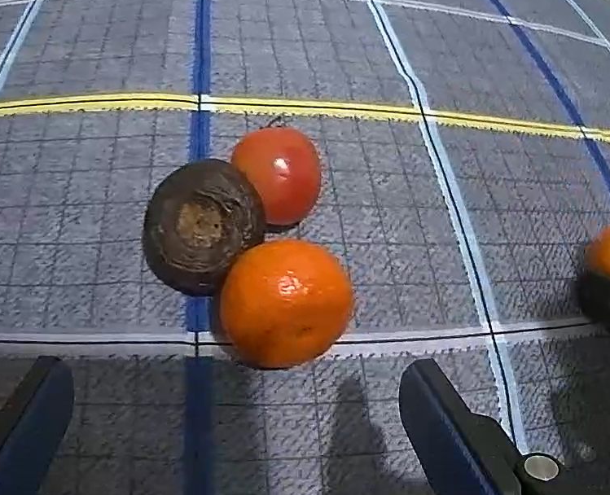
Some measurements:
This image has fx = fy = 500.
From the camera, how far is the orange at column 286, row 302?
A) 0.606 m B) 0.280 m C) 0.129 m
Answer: C)
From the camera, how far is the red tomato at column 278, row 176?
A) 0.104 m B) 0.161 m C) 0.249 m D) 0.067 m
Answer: B)
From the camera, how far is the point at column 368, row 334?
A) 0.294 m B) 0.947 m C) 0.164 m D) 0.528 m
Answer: C)
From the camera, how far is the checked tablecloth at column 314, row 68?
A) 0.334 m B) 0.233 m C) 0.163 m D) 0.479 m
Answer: B)
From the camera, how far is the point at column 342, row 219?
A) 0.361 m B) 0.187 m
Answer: B)
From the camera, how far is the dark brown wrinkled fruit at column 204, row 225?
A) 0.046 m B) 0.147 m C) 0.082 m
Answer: B)
